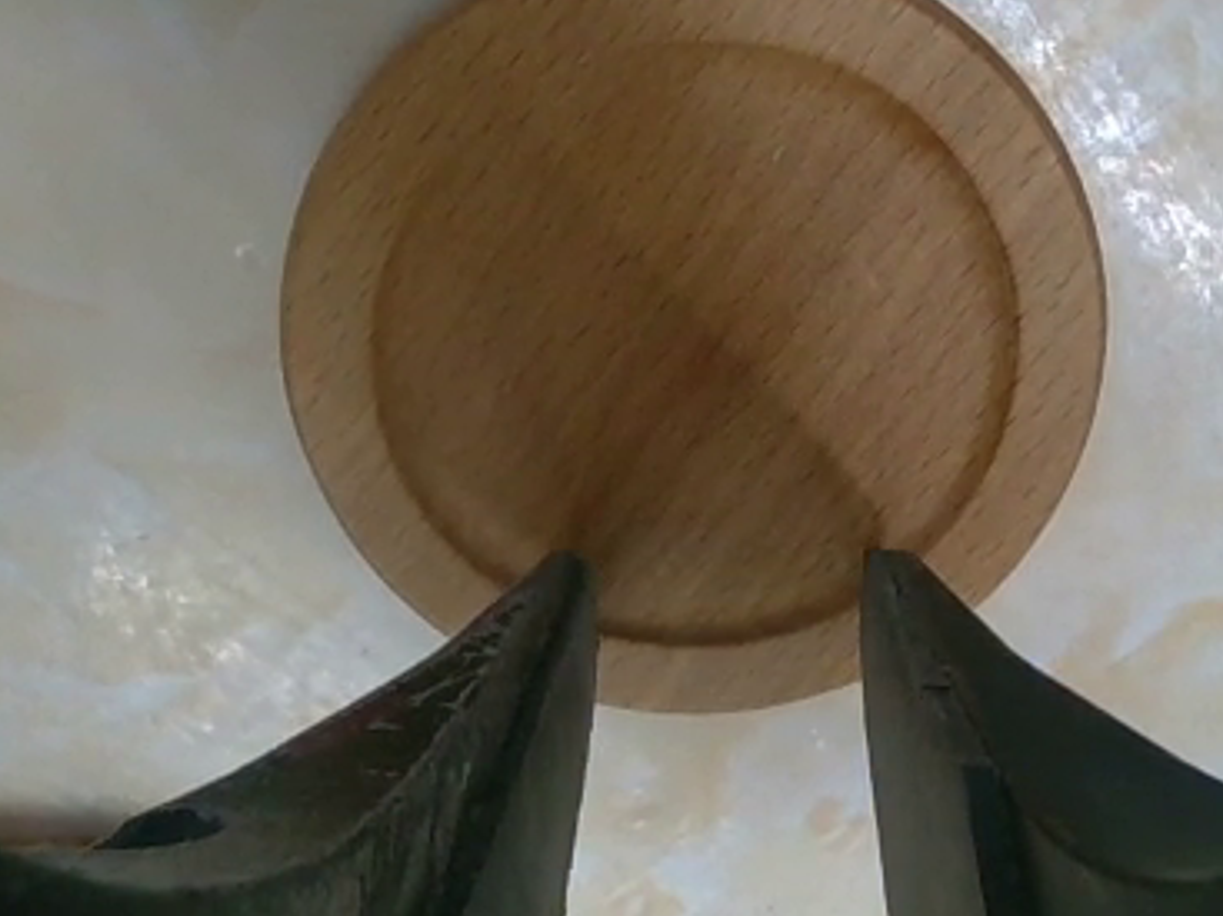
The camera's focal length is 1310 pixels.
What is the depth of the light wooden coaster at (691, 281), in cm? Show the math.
Physical size ≈ 9.0 cm
Edges: (350, 534), (1034, 101)
Apparent size = sqrt((1034 - 350)^2 + (534 - 101)^2) = 810 px
Depth = focal length * physical size / apparent size = 1310 * 9.0 / 810 = 14.6 cm
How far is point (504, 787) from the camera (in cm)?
9.2
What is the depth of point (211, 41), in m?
0.133
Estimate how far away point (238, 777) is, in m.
0.084
